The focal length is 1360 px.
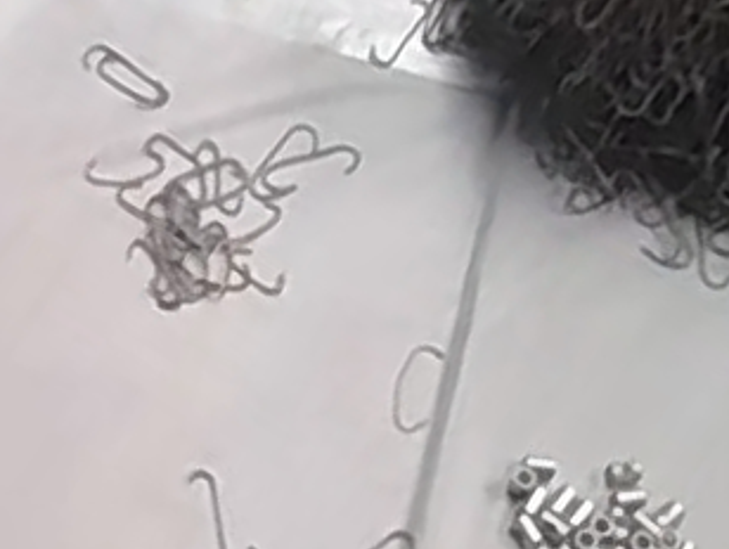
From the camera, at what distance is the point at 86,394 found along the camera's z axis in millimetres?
516

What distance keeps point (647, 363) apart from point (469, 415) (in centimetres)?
7.8

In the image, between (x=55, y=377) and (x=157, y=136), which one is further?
(x=157, y=136)

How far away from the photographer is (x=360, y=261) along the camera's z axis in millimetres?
554

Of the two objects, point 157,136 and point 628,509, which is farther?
point 157,136

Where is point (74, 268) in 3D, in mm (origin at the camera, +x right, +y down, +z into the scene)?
(-115, -2, 534)

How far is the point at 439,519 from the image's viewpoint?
509mm

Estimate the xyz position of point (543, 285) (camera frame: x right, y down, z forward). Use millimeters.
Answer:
(72, 4, 557)

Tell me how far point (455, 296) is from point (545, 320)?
0.04 metres

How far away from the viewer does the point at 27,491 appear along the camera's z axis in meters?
0.50

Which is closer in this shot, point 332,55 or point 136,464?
point 136,464

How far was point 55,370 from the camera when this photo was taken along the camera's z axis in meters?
0.52

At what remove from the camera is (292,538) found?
501 millimetres

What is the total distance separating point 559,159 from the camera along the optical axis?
585 mm

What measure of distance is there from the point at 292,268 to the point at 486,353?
0.08 meters

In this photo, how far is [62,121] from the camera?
1.858ft

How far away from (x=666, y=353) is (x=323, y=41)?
19.9 centimetres

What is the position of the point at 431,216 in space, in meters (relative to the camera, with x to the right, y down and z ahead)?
(0.028, -0.024, 0.566)

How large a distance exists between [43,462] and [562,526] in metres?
0.19

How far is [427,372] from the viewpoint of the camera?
1.755 feet

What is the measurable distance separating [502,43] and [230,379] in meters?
0.20
